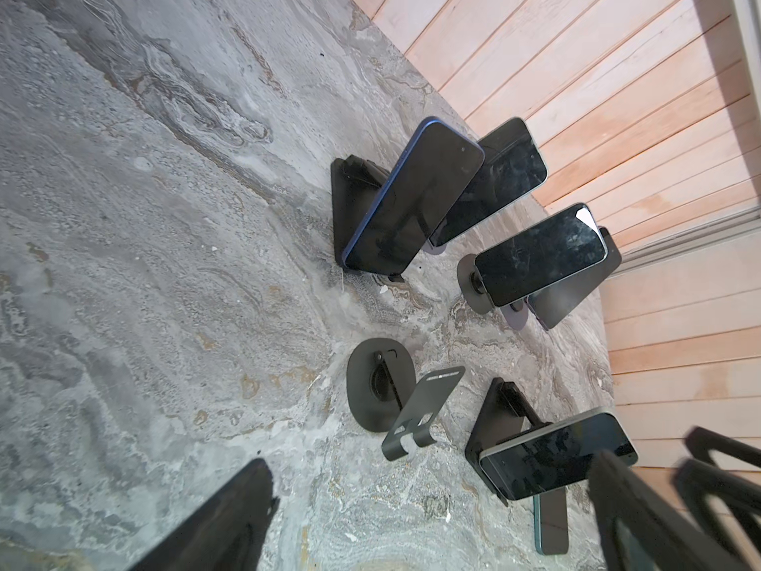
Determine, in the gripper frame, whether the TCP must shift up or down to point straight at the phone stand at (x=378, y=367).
Down
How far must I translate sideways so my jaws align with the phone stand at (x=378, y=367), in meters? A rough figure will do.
0.05 m left
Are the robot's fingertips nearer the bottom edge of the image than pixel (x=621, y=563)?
No
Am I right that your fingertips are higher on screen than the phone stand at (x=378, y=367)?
No
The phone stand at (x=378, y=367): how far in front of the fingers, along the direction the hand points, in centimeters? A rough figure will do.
Around 20 cm
